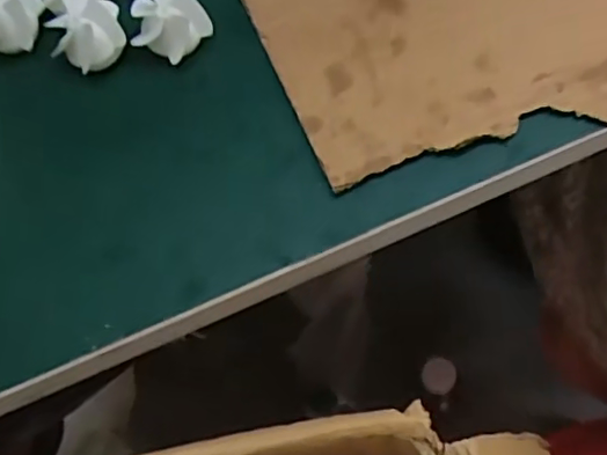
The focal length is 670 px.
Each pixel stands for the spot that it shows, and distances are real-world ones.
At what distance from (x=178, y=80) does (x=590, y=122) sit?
17.9 cm

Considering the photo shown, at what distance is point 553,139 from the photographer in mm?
270

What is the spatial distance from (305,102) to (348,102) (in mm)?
18

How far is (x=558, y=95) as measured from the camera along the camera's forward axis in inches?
10.77

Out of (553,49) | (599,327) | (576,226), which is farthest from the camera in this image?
(599,327)

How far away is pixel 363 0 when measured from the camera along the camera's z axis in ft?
0.999

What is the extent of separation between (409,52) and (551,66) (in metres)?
0.061

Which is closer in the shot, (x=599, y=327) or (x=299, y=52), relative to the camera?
(x=299, y=52)

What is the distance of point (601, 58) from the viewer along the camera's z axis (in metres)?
0.278

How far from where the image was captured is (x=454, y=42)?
29.0cm

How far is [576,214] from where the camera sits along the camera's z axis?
443 mm

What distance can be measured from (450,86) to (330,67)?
5.2 cm

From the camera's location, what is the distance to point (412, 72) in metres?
0.286

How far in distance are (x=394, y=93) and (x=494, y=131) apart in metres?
0.046

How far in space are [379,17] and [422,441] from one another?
0.182 m

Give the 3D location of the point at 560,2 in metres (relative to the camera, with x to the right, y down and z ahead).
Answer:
(0.115, -0.101, 0.292)

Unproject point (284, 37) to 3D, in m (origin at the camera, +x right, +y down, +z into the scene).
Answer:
(-0.008, -0.085, 0.302)

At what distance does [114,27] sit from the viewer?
0.303 metres

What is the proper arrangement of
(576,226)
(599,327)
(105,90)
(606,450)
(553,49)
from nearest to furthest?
(553,49)
(105,90)
(576,226)
(599,327)
(606,450)

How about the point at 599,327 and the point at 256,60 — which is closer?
the point at 256,60

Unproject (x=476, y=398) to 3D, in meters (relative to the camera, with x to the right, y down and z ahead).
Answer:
(0.249, 0.247, 0.949)

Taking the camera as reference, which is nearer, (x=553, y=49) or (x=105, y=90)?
(x=553, y=49)

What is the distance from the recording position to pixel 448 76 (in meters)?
0.284
